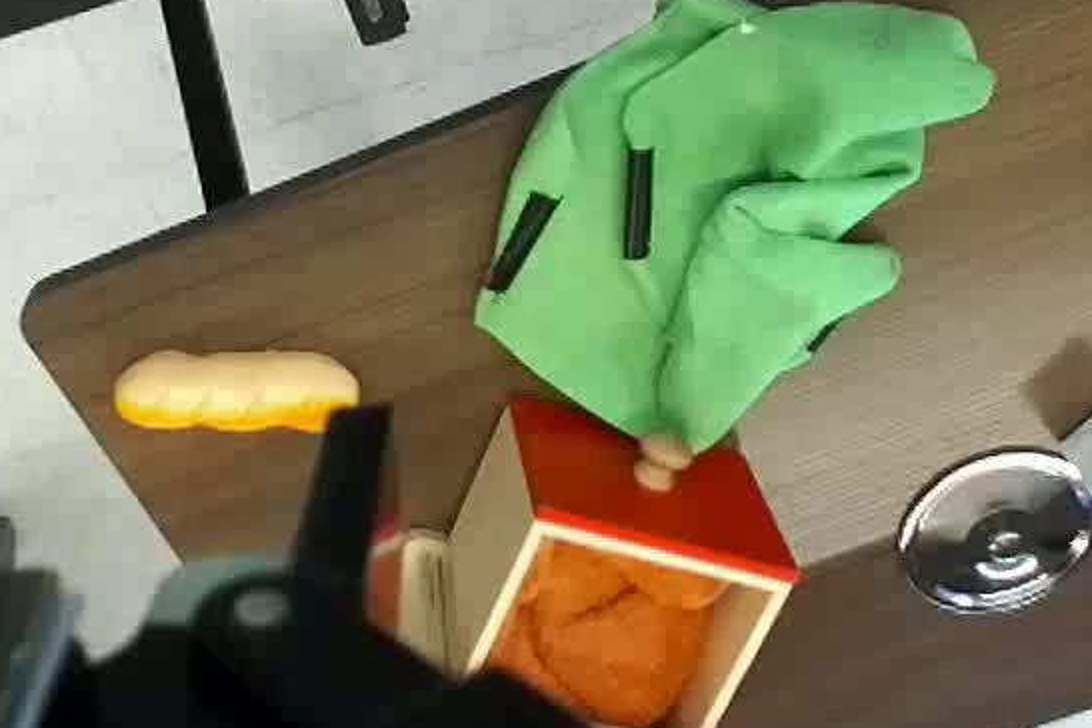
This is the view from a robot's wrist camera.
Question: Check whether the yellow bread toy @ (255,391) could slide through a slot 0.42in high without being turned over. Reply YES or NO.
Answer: NO

